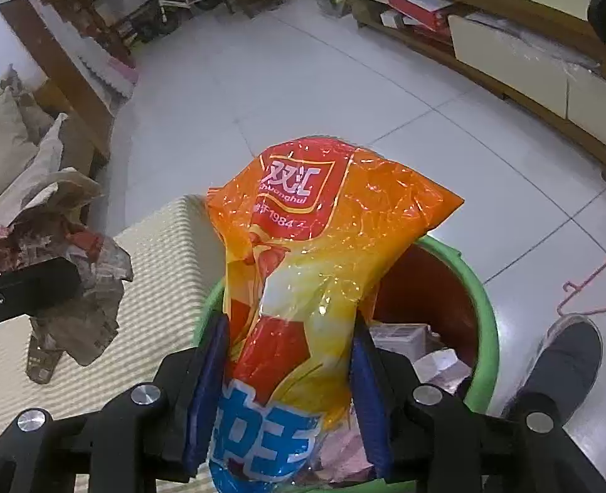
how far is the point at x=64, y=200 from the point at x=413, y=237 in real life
The Euclidean distance from the point at x=413, y=237 to the point at x=64, y=200 measures 5.6 inches.

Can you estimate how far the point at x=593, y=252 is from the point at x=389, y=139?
Between the point at x=389, y=139 and the point at x=593, y=252, the distance is 27.4 inches.

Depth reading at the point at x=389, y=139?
The picture puts the point at x=389, y=139 at a depth of 45.1 inches.

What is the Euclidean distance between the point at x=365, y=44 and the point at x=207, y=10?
The estimated distance from the point at x=207, y=10 to the point at x=365, y=44 is 114.4 inches.

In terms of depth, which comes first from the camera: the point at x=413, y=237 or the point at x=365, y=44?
Looking at the point at x=413, y=237 and the point at x=365, y=44, the camera sits closer to the point at x=413, y=237.

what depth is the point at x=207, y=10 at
From where the picture was taken, the point at x=207, y=10 is about 141.6 inches away.

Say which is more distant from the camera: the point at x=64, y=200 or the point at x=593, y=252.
As for the point at x=64, y=200 and the point at x=593, y=252, the farther away is the point at x=593, y=252.

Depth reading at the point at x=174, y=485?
From the viewpoint of this photo, the point at x=174, y=485 is 10.8 inches away.

